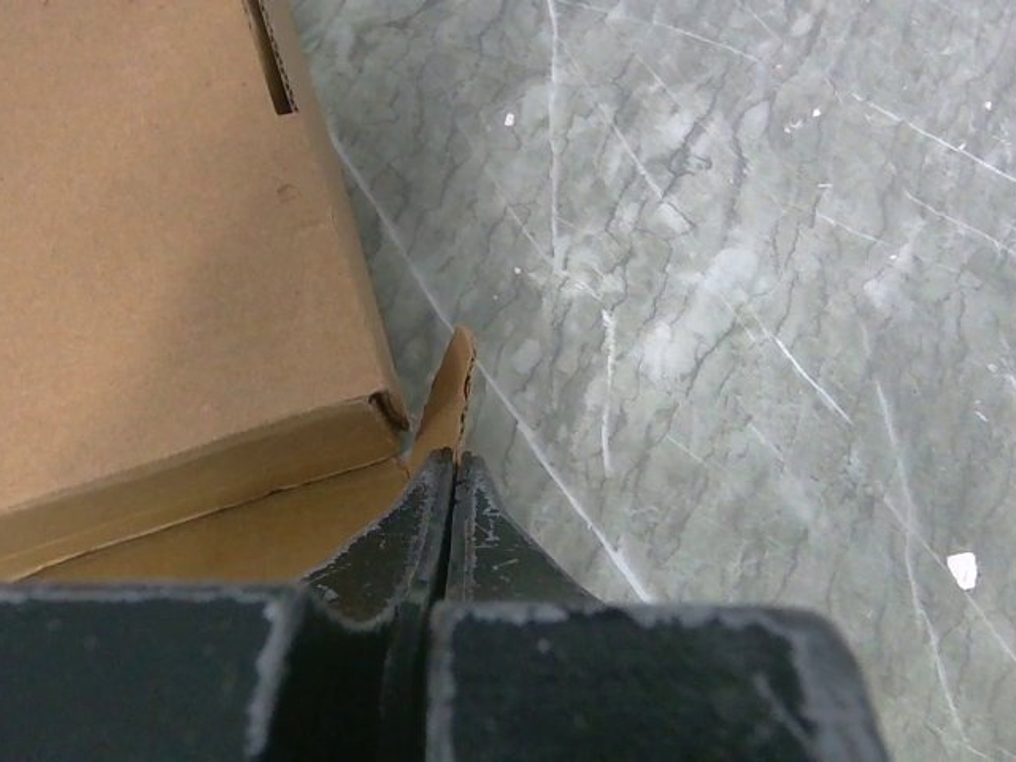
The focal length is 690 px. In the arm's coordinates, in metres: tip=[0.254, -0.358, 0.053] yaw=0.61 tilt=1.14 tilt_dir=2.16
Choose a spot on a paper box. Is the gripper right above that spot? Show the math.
Paper box: at (72, 238)
Going straight down, the gripper lands at: (459, 484)
Offset right in the picture: about -0.074 m
Offset up in the picture: about 0.037 m
Picture right, in the arm's axes = (cos(yaw), sin(yaw)) = (cos(0.61), sin(0.61)) = (0.820, 0.573)
Picture up, in the arm's axes = (-sin(yaw), cos(yaw)) = (-0.573, 0.820)
Move = offset right * picture right + offset up * picture up = -0.074 * (0.820, 0.573) + 0.037 * (-0.573, 0.820) = (-0.082, -0.012) m
Goal = tip + move = (0.254, -0.358) + (-0.082, -0.012) = (0.172, -0.370) m
Length of the move = sqrt((-0.082)^2 + (-0.012)^2) = 0.083 m
Lined up (within 0.02 m)? 0.083 >= 0.02, so no
